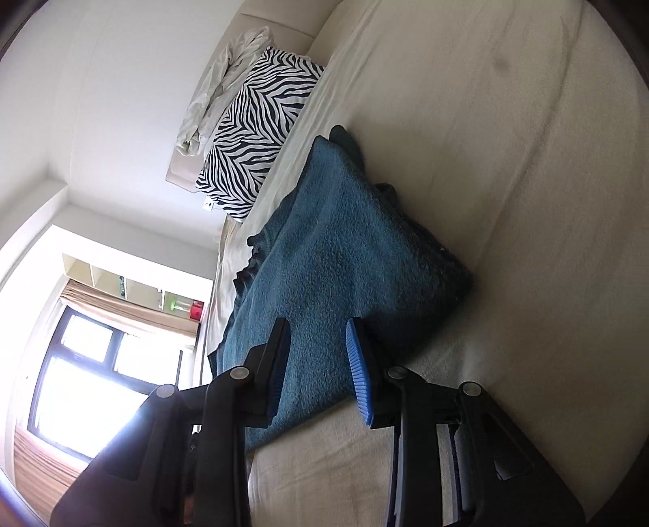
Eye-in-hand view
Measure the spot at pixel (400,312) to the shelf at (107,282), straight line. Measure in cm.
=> Approximately 301.1 cm
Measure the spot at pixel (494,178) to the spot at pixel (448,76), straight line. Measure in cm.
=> Approximately 9.4 cm
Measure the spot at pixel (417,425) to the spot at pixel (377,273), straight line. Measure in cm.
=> Approximately 7.6 cm
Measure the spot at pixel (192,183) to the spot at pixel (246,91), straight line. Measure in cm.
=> Approximately 133.2 cm
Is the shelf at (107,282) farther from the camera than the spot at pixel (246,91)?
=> Yes
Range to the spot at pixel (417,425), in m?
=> Approximately 0.051 m
